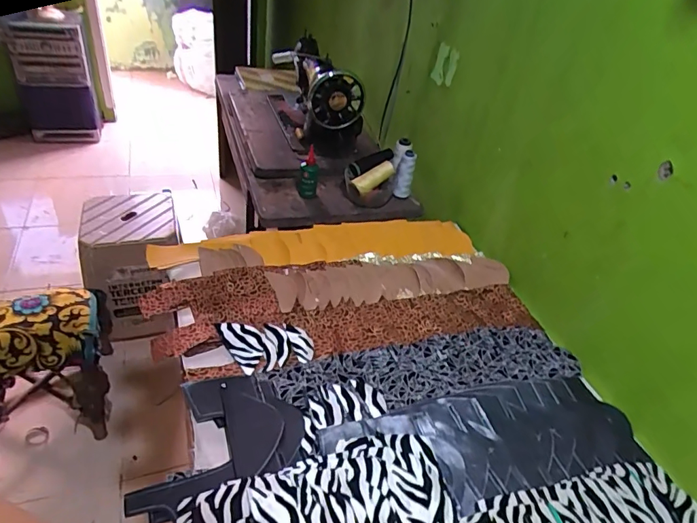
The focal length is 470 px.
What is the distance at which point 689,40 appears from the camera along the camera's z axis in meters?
0.59

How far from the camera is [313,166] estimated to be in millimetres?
1063

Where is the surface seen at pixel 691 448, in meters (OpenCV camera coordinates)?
(0.452, 0.246, 0.617)

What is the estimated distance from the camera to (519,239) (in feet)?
2.98

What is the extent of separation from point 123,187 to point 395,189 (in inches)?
71.41

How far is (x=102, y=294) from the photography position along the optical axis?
1466 mm

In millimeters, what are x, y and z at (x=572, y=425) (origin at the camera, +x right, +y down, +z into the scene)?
(318, 233, 666)

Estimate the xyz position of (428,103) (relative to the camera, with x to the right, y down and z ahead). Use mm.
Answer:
(203, -403, 1195)

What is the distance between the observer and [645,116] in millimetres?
634

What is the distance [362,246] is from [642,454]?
583 mm

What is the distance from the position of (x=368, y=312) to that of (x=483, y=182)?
415 mm

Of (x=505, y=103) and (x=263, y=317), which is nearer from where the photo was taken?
(x=263, y=317)

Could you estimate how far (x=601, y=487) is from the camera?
598 mm

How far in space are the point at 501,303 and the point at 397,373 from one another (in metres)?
0.28

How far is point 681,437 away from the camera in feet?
2.06

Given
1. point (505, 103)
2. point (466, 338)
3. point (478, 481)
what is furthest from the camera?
point (505, 103)

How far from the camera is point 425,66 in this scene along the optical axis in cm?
124.0

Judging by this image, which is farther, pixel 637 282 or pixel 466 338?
pixel 466 338

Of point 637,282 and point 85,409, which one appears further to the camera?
point 85,409

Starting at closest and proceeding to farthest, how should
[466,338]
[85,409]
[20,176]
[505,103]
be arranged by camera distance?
[466,338] → [505,103] → [85,409] → [20,176]

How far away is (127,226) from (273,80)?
2.219ft

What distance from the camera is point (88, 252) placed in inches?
56.96

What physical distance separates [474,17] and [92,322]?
3.980ft
